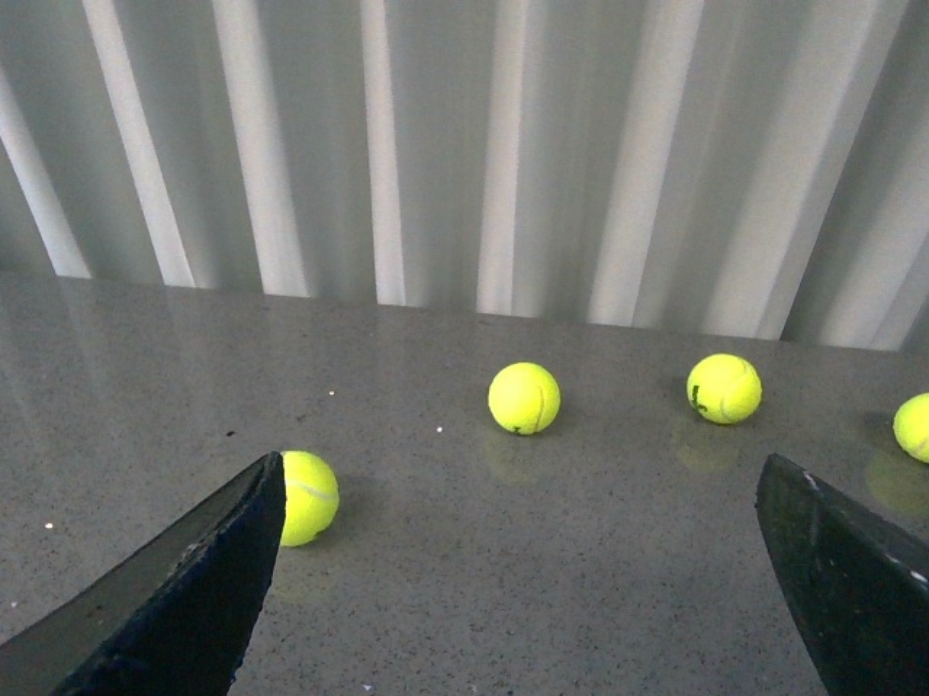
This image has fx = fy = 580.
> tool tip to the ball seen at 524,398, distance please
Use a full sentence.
The separation between the fingertips and the ball seen at 524,398 measures 42.7cm.
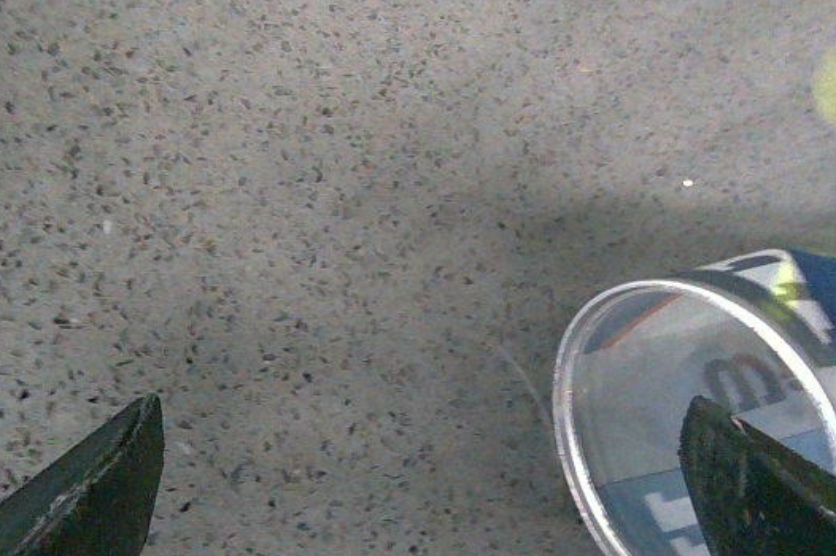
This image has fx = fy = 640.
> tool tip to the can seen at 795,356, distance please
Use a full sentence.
The separation between the fingertips and the can seen at 795,356 measures 7.8cm.
